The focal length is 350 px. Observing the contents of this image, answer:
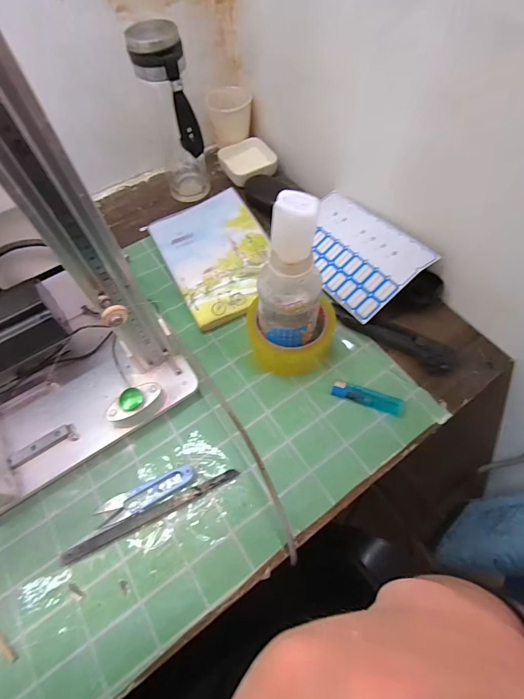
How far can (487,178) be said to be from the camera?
1.068ft

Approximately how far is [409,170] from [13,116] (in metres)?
0.375

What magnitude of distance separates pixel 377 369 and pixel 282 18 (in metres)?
0.447

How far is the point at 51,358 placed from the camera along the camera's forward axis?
40.5 centimetres

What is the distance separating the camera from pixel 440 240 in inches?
15.91

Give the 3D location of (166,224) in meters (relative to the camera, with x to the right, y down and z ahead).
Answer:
(-0.143, -0.187, 0.521)

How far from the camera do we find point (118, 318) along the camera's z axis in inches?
11.00

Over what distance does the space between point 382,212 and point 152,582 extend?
48.7 cm

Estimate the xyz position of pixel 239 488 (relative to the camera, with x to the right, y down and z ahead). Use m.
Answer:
(-0.022, 0.140, 0.350)

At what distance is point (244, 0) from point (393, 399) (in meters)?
0.555

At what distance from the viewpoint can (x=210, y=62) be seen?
0.531 m

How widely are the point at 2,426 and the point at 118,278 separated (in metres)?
0.225

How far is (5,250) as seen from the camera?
31.8 cm

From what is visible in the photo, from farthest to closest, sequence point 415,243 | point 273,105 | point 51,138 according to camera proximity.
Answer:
1. point 273,105
2. point 415,243
3. point 51,138

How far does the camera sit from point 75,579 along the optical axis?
317 mm

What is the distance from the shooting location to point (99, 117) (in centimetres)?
50.5

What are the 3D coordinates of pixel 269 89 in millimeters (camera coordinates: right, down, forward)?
(11, -385, 514)

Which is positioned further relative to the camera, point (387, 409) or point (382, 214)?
point (382, 214)

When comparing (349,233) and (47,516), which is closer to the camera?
(47,516)

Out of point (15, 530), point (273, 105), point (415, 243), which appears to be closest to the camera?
point (15, 530)

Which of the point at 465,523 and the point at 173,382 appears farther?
the point at 465,523

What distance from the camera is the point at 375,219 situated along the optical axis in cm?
45.8

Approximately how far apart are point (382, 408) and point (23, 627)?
15.31 inches
